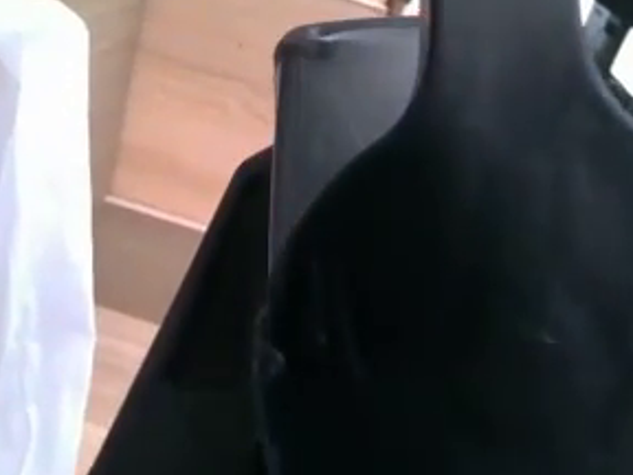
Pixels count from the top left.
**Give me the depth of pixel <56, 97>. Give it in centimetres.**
~38.7 centimeters

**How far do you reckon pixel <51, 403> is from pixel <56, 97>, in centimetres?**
~19.7 centimeters

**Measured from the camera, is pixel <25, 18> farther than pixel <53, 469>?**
no

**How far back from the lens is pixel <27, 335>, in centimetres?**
~44.8 centimeters

